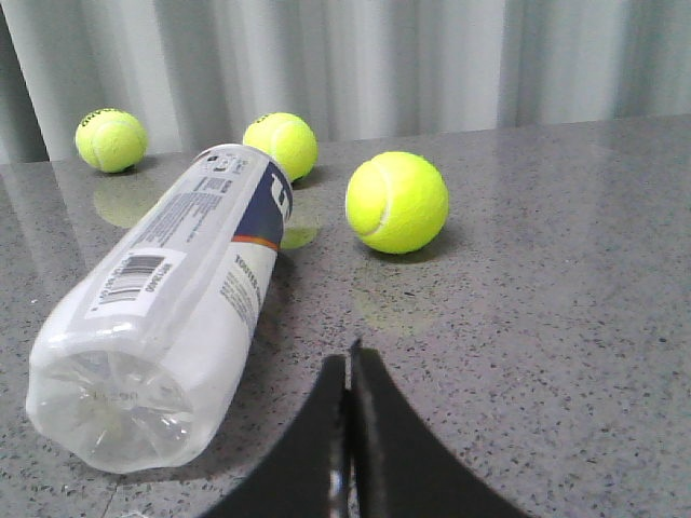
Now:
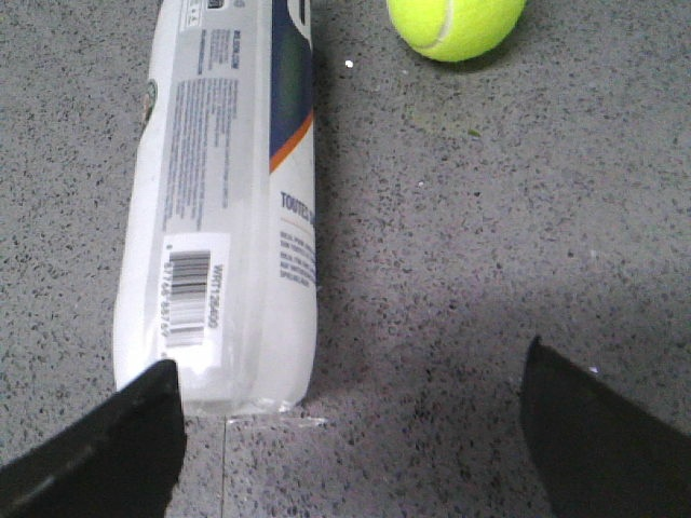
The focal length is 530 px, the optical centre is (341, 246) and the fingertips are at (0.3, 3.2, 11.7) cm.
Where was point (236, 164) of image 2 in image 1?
[206, 226]
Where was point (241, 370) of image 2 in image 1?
[161, 329]
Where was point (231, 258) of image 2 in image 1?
[181, 264]
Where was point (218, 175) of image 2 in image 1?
[189, 228]
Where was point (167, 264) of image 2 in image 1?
[125, 260]
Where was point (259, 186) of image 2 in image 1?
[220, 242]
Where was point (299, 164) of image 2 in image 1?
[257, 253]
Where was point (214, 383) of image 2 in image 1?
[133, 328]
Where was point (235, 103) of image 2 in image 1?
[217, 204]
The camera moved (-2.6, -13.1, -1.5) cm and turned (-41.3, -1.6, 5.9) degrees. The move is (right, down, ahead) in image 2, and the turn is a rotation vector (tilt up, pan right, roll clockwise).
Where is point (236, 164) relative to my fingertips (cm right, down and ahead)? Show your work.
Same point in image 1: (206, 226)
Lens distortion: small
Corrected for the turn = (206, 226) rotated by (41.3, 1.6, -5.9) degrees = (150, -230)
Parallax in y = -230 - 164 = -394 px
Pixels from centre = -230 - 246 = -476 px
Depth = (focal length × move down - pixels from centre × move ahead) / parallax = (530 × (-13.1) - (-476) × (-1.5)) / (-394) = (-6943 - 714) / (-394) = -7657 / (-394) = 19.4 cm
Right of the camera = (x - centre x) × depth / focal length = (236 - 341) × 19.4 / 530 = -3.8 cm
Down from the camera = (y - centre y) × depth / focal length = (164 - 246) × 19.4 / 530 = -3.0 cm
Offset = (right, down, depth) - fingertips = (-3.8, -3.0, 19.4) - (0.3, 3.2, 11.7) = (-4.1, -6.2, 7.7) cm
If I closed now, would that point be between the fingertips? no
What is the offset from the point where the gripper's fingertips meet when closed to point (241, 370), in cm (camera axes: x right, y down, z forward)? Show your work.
Same point in image 1: (161, 329)
Lens distortion: small
Corrected for the turn = (161, 329) rotated by (41.3, 1.6, -5.9) degrees = (140, -66)
Parallax in y = -66 - 370 = -436 px
Pixels from centre = -66 - 246 = -312 px
Depth = (focal length × move down - pixels from centre × move ahead) / parallax = (530 × (-13.1) - (-312) × (-1.5)) / (-436) = (-6943 - 468) / (-436) = -7411 / (-436) = 17.0 cm
Right of the camera = (x - centre x) × depth / focal length = (241 - 341) × 17.0 / 530 = -3.2 cm
Down from the camera = (y - centre y) × depth / focal length = (370 - 246) × 17.0 / 530 = 4.0 cm
Offset = (right, down, depth) - fingertips = (-3.2, 4.0, 17.0) - (0.3, 3.2, 11.7) = (-3.5, 0.8, 5.3) cm
If I closed now, would that point be between the fingertips? no
